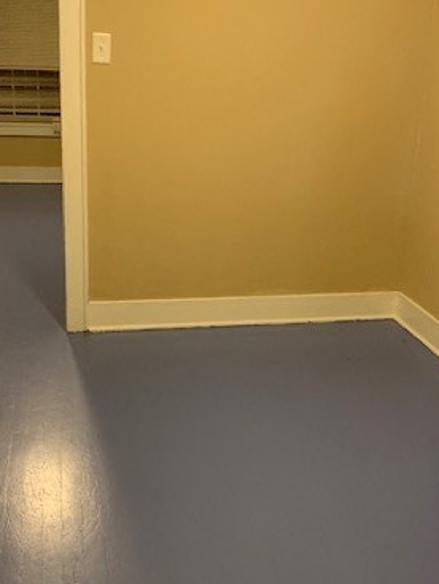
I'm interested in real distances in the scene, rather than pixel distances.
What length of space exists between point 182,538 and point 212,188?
1.82 meters

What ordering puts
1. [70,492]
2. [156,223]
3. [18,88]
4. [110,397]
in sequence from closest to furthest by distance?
[70,492]
[110,397]
[156,223]
[18,88]

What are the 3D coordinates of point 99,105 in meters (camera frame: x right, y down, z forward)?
(-0.53, -0.81, 3.22)

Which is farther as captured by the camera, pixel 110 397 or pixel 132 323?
pixel 132 323

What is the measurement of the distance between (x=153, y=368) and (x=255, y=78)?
1376 mm

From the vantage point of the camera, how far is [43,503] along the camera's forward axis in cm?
218

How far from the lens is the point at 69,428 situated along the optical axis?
262 cm

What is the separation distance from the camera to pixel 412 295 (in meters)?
3.71

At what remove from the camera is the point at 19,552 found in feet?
6.39

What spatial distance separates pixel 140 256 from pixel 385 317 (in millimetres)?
1326

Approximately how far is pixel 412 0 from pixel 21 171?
433cm

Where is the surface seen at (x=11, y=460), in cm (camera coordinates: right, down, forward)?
(-69, 56, 240)

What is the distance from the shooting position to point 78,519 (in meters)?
2.11

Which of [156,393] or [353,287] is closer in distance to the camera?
[156,393]

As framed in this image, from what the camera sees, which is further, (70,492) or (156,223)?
(156,223)

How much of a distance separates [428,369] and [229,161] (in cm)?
130

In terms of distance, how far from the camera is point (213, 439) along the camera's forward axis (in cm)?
260

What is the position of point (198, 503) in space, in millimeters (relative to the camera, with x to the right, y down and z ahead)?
(-66, 644, 2228)

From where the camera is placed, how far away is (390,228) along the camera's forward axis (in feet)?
12.2

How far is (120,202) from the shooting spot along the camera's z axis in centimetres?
337

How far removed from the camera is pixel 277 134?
3440 millimetres

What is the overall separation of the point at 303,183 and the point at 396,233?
58cm

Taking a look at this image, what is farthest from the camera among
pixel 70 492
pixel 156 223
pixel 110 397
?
pixel 156 223
